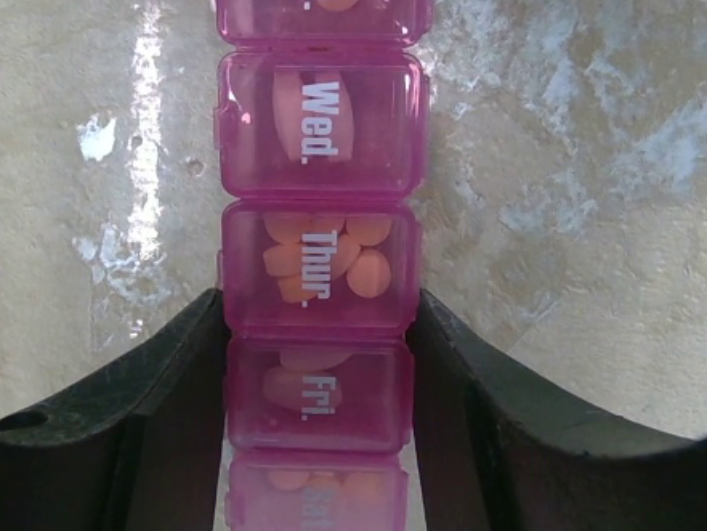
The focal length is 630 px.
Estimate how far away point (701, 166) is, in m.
0.144
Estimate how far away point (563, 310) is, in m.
0.152
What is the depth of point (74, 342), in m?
0.155
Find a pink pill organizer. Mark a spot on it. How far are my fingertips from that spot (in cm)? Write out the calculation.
Where the fingertips would meet: at (319, 302), depth: about 14.9 cm
Pink pill organizer: at (300, 506), depth: about 13.9 cm
Ahead = object depth - fingertip depth = 13.9 - 14.9 = -1.0 cm
Right of the fingertips: about -0.4 cm
Down from the fingertips: about 4.4 cm
Distance = sqrt(ahead^2 + right^2 + down^2) = sqrt((-1.0)^2 + (-0.4)^2 + 4.4^2) = 4.5 cm
